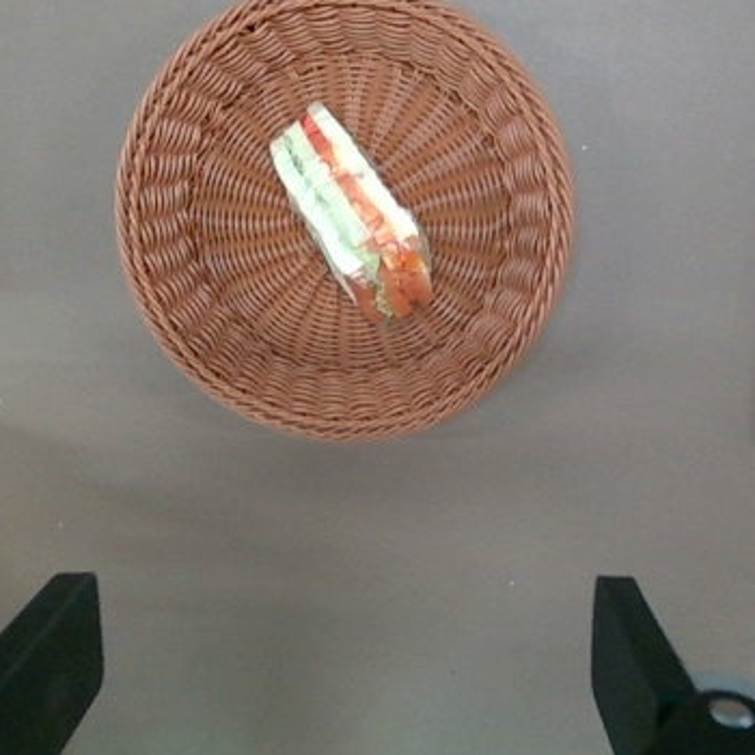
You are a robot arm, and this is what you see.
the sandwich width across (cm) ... 5
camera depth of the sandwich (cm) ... 48
